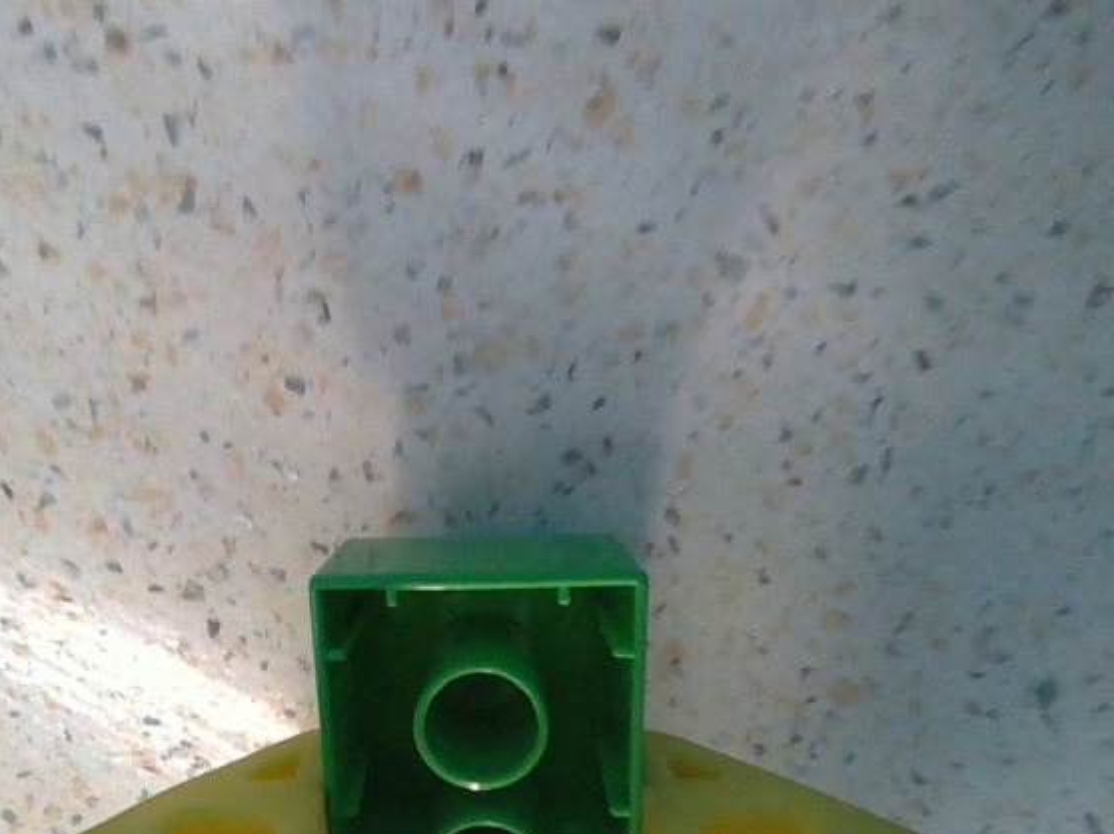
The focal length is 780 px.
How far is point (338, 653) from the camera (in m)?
0.076
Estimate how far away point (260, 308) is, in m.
0.102
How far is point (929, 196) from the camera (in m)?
0.098
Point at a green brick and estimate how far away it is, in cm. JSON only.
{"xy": [482, 659], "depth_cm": 7.9}
